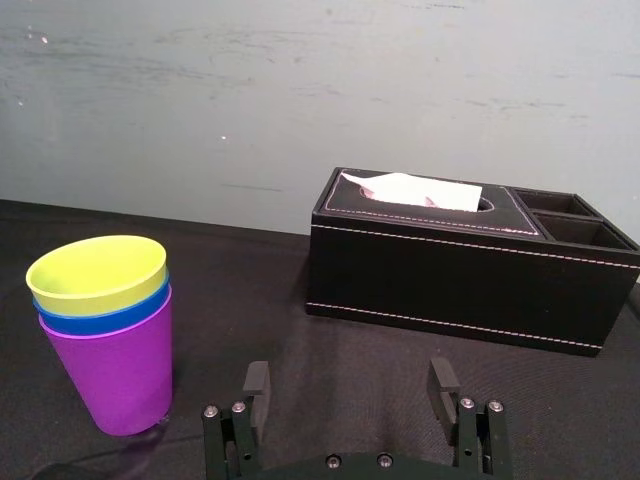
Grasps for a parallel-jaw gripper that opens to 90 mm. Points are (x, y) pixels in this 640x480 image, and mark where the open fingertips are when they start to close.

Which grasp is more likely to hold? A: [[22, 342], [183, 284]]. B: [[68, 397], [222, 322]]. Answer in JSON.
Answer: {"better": "A", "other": "misses"}

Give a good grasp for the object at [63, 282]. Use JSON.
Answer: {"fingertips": [[15, 334], [190, 289]]}

